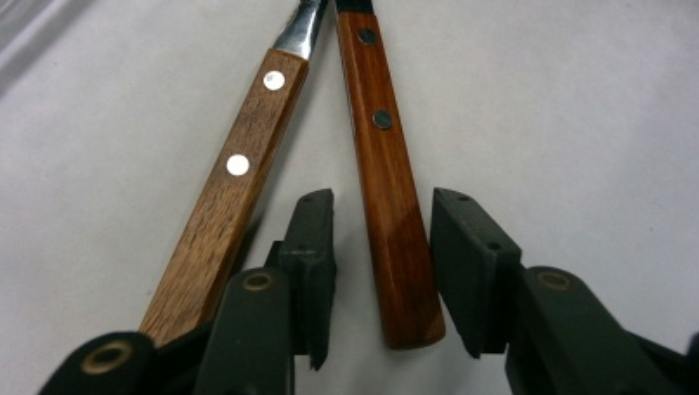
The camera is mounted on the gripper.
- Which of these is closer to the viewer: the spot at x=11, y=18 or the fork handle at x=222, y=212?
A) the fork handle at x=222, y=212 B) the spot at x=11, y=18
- A
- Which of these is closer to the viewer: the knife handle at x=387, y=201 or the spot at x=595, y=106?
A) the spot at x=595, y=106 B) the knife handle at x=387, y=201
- B
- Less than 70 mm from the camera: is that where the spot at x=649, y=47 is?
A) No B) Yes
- A
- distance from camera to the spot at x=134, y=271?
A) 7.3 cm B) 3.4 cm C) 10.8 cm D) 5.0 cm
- C
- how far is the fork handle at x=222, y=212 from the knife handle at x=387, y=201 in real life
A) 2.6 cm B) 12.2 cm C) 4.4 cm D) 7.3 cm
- C
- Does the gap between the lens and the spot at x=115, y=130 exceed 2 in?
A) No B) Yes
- B
